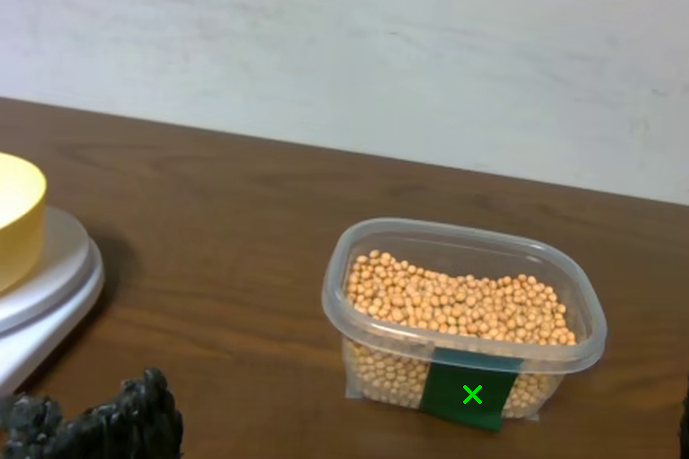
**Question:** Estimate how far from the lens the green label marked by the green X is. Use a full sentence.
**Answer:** The distance from the camera to the green label marked by the green X is 27.8cm.

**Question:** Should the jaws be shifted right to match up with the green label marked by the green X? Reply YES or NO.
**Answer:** YES.

